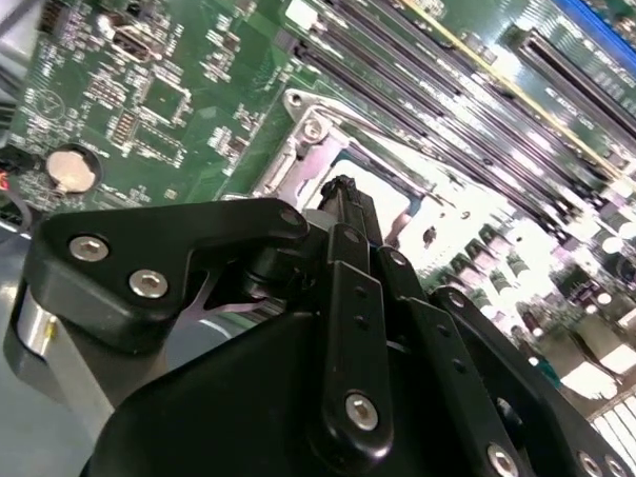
From the lens, point (x=512, y=374) is about 10.2 centimetres away.
In this photo, of point (x=192, y=244) and point (x=181, y=115), the one closer to the camera is point (x=192, y=244).
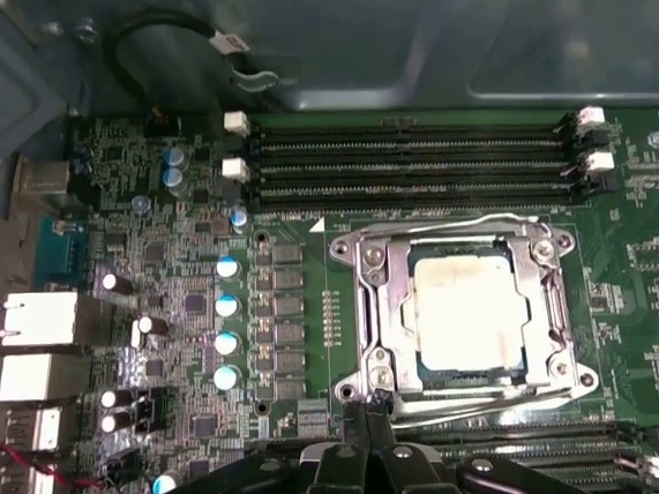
From the lens, point (x=9, y=17) is about 11.9 centimetres away.
In this photo, of point (x=17, y=0) and point (x=338, y=188), the one closer to the camera is point (x=17, y=0).
